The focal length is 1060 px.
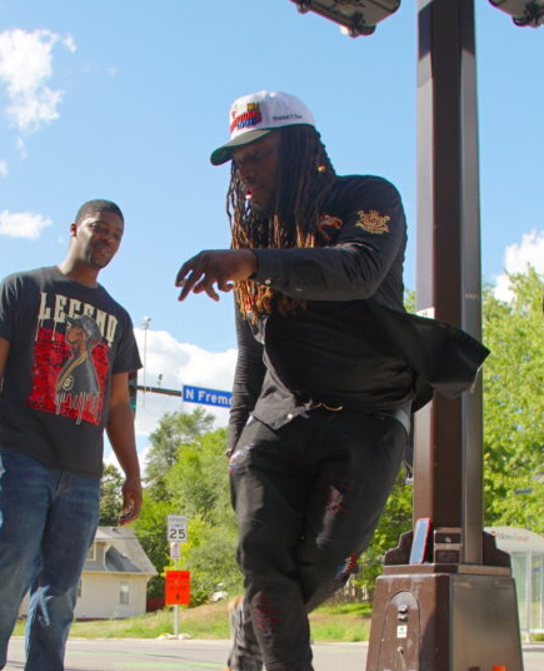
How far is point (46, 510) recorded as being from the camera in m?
4.27

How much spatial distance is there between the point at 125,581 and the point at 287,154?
71.5 m

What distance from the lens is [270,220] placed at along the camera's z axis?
326 centimetres

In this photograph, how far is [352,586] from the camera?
5483 centimetres

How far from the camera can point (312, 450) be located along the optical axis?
10.2 feet

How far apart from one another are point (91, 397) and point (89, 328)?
0.31 metres

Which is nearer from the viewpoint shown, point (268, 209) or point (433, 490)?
point (268, 209)

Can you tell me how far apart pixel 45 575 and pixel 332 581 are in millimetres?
1607

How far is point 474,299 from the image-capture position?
15.2 feet

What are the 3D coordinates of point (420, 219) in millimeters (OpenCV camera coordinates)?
(652, -509, 4721)

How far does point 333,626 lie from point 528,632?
5.51m

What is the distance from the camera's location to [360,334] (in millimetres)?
3160

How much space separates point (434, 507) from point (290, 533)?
140 cm

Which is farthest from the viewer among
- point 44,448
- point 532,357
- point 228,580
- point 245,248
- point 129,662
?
point 228,580

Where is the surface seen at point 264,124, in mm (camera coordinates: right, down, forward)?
(-24, -636, 3217)

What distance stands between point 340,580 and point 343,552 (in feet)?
0.56

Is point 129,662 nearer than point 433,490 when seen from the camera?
No

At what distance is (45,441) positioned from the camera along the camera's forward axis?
168 inches

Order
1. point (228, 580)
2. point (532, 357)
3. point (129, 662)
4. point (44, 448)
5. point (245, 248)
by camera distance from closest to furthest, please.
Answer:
point (245, 248), point (44, 448), point (129, 662), point (532, 357), point (228, 580)

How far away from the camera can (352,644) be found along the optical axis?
2091cm

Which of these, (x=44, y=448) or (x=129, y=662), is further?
(x=129, y=662)

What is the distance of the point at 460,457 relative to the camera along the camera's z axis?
4443mm

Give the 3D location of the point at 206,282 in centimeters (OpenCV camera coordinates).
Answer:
(-16, -13, 259)
